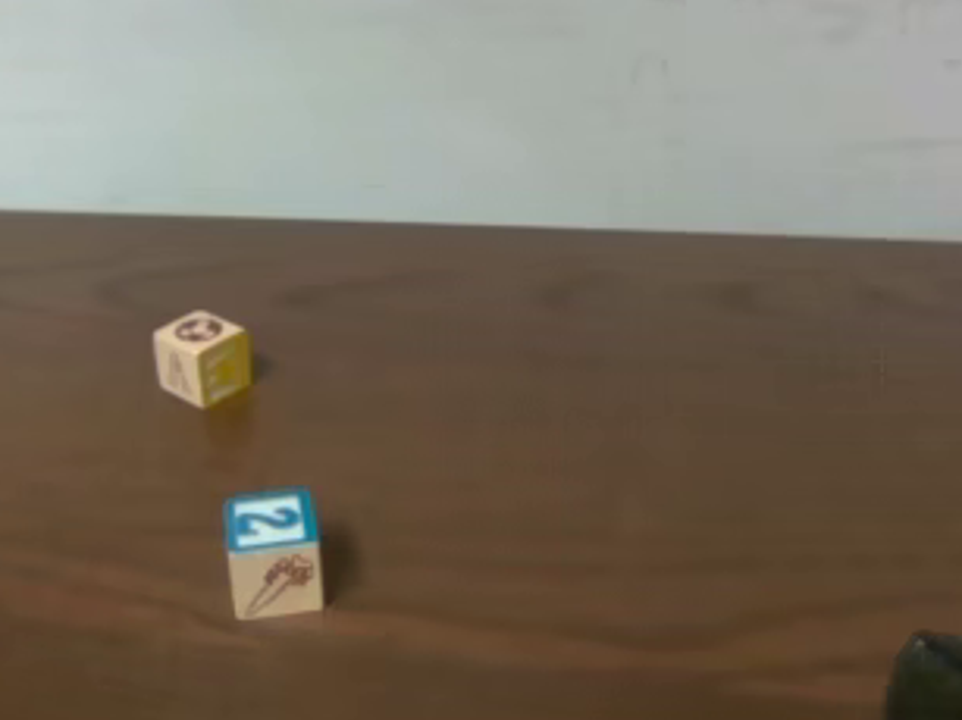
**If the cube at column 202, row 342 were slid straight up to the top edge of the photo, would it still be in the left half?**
yes

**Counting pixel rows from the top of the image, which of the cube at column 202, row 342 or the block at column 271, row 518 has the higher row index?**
the block

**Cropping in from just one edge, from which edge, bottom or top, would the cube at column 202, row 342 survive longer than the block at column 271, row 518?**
bottom

